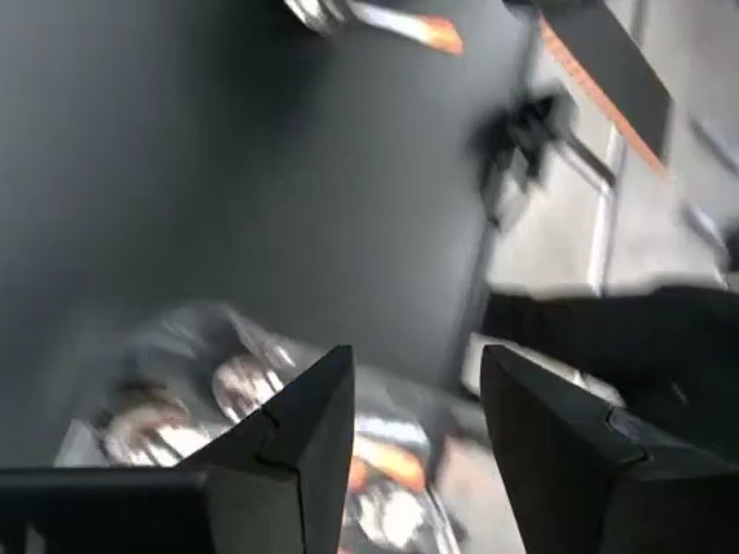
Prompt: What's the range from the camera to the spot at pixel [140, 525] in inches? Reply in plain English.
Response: About 1.4 in.

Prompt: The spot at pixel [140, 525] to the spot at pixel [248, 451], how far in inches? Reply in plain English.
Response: It's about 1.0 in.

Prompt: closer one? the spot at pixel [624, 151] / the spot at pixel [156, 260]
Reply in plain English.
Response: The spot at pixel [156, 260].

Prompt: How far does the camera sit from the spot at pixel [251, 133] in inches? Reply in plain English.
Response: The camera is 11.9 in from the spot at pixel [251, 133].

